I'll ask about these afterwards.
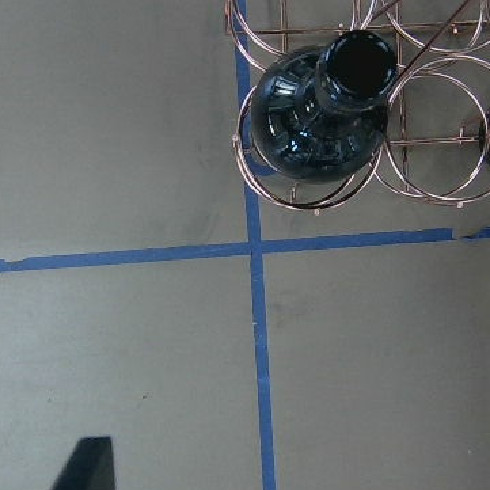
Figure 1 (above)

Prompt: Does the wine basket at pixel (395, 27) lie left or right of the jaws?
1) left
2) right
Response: 2)

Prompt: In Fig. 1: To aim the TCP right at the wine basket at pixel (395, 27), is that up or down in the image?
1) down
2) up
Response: 2)

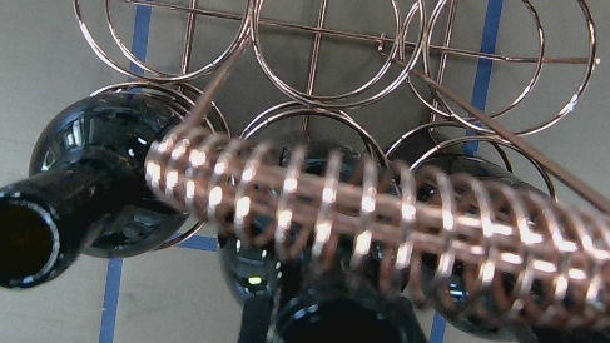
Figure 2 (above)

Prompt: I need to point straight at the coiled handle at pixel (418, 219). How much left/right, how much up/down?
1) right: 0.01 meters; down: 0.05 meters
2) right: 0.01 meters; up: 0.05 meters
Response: 2)

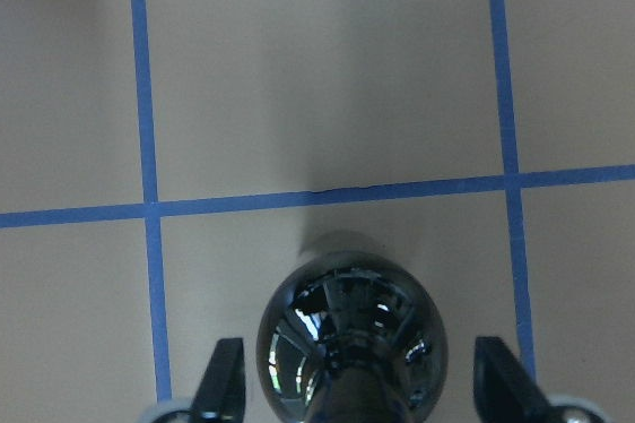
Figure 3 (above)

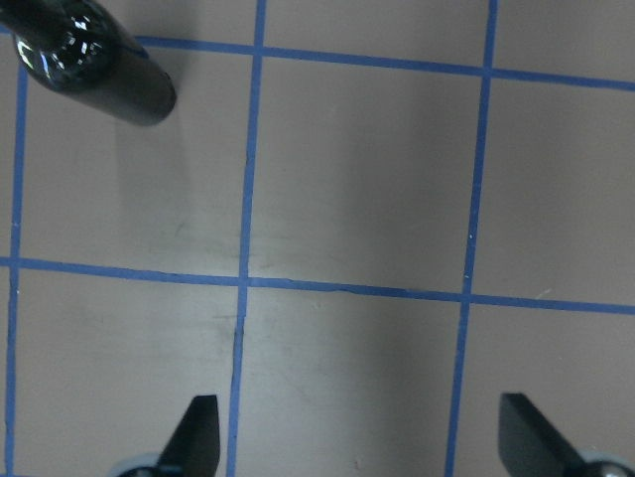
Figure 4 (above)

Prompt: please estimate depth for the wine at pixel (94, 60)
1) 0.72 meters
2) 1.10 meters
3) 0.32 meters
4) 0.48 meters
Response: 3)

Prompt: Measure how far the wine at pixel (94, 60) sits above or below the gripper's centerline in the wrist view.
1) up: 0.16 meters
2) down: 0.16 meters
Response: 1)

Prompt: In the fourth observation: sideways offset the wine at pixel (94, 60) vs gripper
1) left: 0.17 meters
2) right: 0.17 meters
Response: 1)

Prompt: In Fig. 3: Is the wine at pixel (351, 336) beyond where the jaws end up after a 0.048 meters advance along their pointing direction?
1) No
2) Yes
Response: 1)

